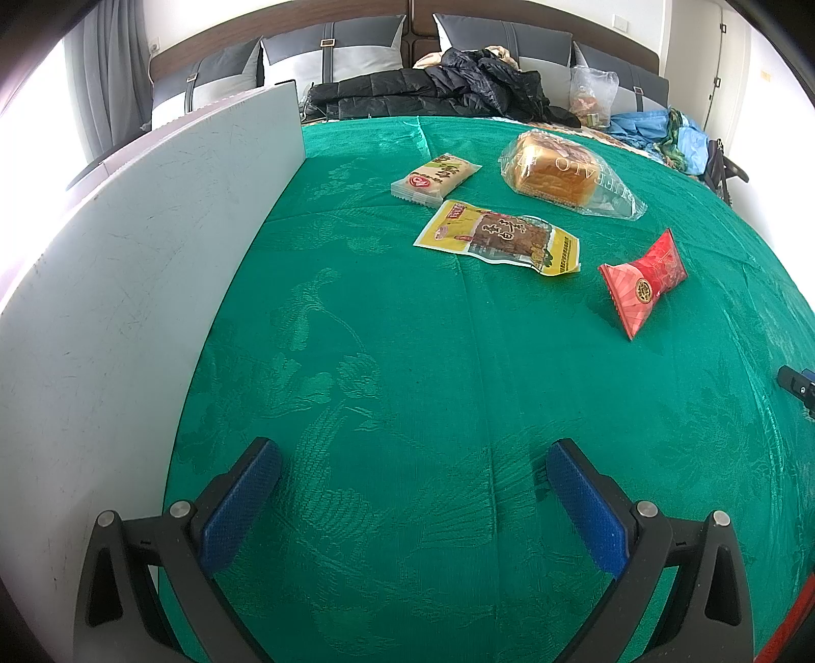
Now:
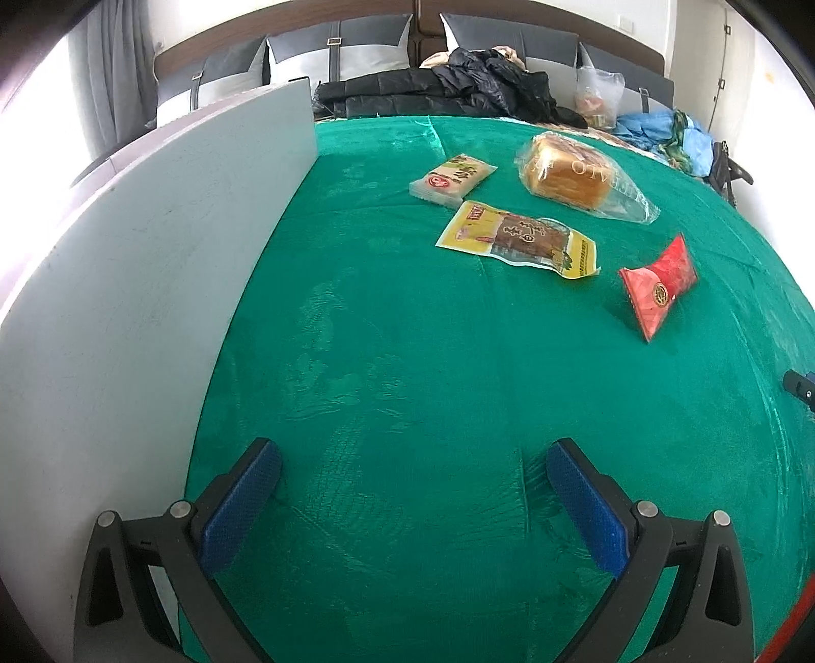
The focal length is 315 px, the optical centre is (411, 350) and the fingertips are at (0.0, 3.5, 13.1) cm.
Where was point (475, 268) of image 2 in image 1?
[451, 267]
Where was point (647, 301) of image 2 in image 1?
[629, 297]
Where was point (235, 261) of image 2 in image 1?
[222, 262]
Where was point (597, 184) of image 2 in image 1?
[582, 181]
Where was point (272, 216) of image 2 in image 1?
[258, 217]
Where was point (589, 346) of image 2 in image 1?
[567, 343]
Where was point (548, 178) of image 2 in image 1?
[531, 176]
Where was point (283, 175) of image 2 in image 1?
[273, 177]
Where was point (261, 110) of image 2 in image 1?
[250, 113]
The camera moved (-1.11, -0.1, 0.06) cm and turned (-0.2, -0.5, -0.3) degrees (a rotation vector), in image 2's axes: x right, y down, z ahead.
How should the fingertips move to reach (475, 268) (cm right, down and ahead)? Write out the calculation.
Match in image 1: (451, 267)
Lens distortion: small
Corrected for the turn = (451, 267) rotated by (0.2, 0.5, 0.3) degrees = (454, 266)
Shift in x = 454 - 475 = -21 px
Pixels from centre = 454 - 411 = 43 px
Depth = (focal length × move right - pixels from centre × move ahead) / shift = (315 × (-1.11) - 43 × 0.06) / (-21) = (-349.65 - 2.58) / (-21) = -352.23 / (-21) = 16.8 cm
Right of the camera ≈ 3.5 cm
Down from the camera ≈ -4.5 cm
From the fingertips = (right, down, depth) - fingertips = (3.5, -4.5, 16.8) - (0.0, 3.5, 13.1) = (3.5, -8.0, 3.7) cm
Between the fingers? no
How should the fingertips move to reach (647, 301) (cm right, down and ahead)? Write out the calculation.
Match in image 1: (629, 297)
Lens distortion: too large to triangulate
Estimated depth ≈ 13.9 cm
Right of the camera ≈ 13.2 cm
Down from the camera ≈ -2.8 cm
From the fingertips = (right, down, depth) - fingertips = (13.2, -2.8, 13.9) - (0.0, 3.5, 13.1) = (13.2, -6.3, 0.8) cm
Between the fingers? no
